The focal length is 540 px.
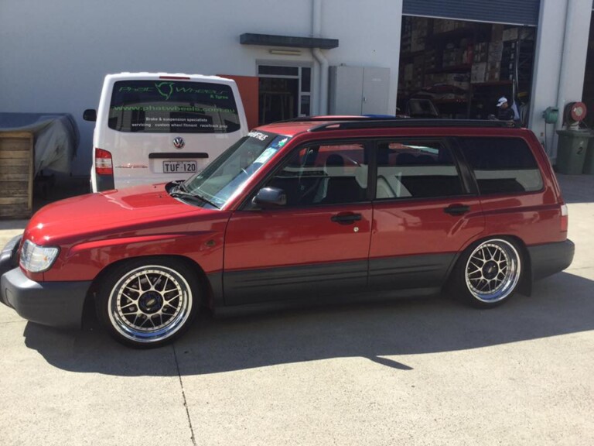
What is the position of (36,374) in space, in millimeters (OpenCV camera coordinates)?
(-1680, 976, 3461)

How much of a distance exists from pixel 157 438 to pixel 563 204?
3985mm

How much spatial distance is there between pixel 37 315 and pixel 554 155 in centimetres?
1474

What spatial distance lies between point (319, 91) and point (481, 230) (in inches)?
348

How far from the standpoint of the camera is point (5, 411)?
3033 millimetres

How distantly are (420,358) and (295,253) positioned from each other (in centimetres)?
117

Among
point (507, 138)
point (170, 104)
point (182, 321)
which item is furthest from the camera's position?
point (170, 104)

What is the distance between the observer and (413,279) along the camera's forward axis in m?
4.45

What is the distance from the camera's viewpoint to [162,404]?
314 centimetres

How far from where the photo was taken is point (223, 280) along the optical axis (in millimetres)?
3910

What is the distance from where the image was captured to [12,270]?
150 inches

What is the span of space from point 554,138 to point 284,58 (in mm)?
8090

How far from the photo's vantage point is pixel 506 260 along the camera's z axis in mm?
4762

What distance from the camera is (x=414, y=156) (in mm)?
4438

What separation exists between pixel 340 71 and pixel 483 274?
346 inches

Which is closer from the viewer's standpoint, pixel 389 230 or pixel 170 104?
pixel 389 230

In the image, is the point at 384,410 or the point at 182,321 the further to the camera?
the point at 182,321

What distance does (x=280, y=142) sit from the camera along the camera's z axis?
4.19 m

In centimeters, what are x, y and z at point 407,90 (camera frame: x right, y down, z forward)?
(421, -507, 2048)

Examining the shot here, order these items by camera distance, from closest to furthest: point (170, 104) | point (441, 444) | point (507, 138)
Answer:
point (441, 444) → point (507, 138) → point (170, 104)

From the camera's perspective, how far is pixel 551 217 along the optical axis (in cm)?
477

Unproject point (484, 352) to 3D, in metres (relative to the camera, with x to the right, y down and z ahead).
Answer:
(1.36, 0.94, 3.89)

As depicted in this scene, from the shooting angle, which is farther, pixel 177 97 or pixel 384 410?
pixel 177 97
